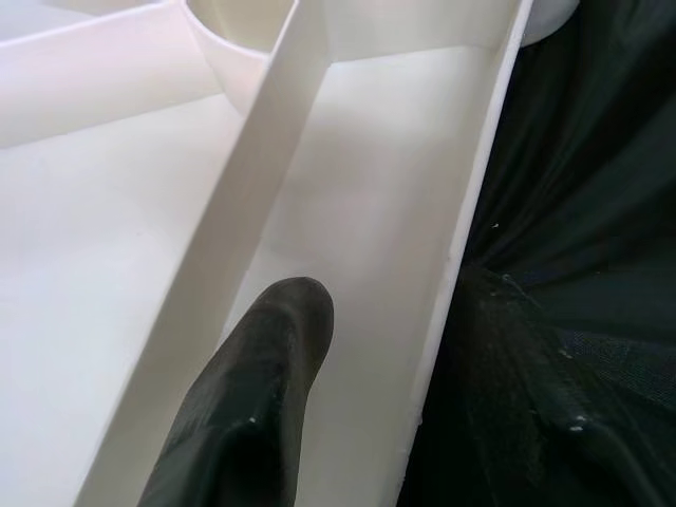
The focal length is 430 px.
the surface at <245, 137> range from camera: 0.126 m
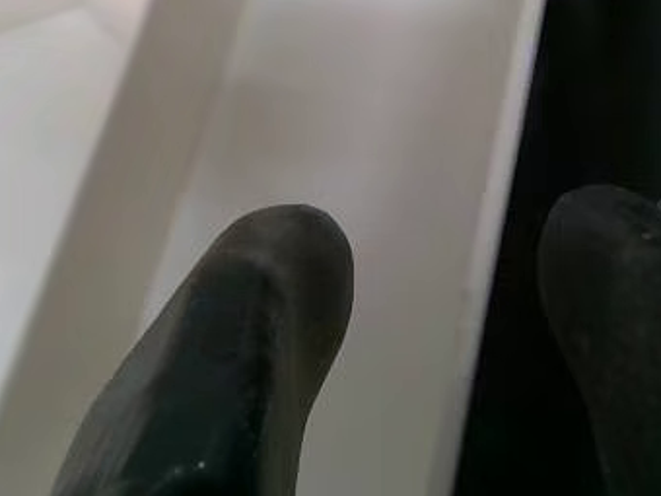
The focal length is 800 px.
the surface at <275, 8> range from camera: 0.177 m
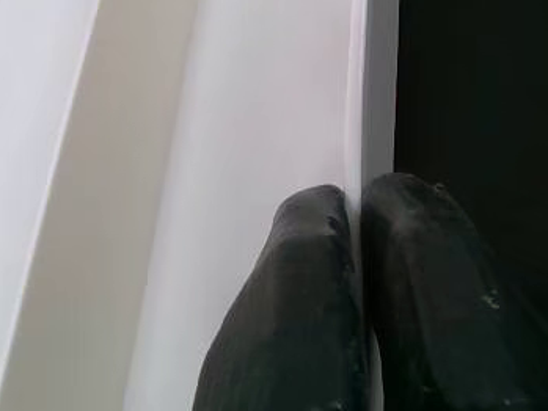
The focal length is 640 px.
the surface at <149, 242> range from camera: 0.147 m
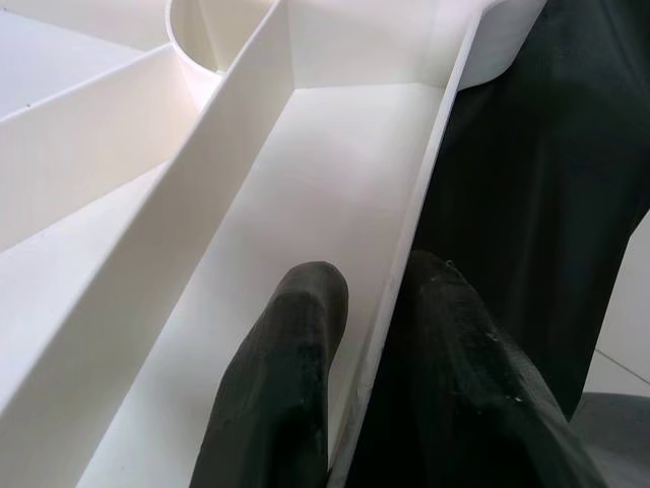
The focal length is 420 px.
the surface at <580, 46> range from camera: 0.182 m
